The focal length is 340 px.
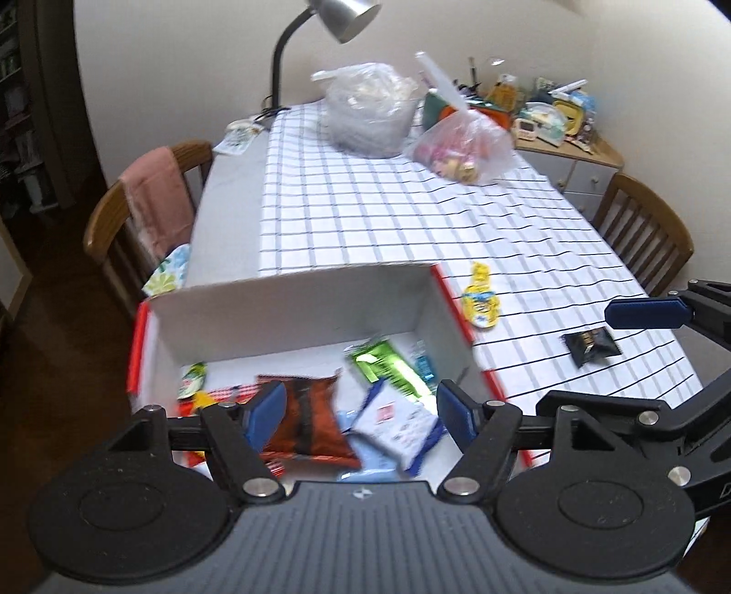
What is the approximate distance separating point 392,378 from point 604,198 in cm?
123.3

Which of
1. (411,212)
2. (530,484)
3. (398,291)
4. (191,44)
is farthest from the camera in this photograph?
(191,44)

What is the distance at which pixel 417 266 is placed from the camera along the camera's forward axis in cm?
31.5

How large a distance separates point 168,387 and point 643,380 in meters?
0.598

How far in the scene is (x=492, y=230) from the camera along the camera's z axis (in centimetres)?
55.0

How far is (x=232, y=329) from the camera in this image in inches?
12.42

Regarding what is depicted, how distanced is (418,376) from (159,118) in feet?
3.392

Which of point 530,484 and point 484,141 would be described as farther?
point 484,141

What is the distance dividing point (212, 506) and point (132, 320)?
0.719m

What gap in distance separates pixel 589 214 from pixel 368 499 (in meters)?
1.415

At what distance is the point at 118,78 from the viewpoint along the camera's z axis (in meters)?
0.646

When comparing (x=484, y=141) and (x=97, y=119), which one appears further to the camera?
(x=97, y=119)

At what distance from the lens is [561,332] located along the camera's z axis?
16.25 inches

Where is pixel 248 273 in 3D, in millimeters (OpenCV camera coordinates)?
(-149, -40, 435)

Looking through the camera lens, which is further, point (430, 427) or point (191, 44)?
point (191, 44)

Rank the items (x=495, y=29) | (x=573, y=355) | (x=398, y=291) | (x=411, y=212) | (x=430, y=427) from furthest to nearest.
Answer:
(x=495, y=29) → (x=411, y=212) → (x=573, y=355) → (x=398, y=291) → (x=430, y=427)

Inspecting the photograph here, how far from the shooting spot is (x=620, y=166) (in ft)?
3.082

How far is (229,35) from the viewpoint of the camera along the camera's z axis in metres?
0.677

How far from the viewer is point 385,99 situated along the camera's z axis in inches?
24.35

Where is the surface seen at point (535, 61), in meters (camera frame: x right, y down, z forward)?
(0.638, -0.888, 0.893)

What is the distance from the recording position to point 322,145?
0.724 meters

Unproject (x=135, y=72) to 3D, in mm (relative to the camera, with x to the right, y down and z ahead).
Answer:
(-661, -676, 658)

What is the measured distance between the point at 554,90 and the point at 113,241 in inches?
56.35
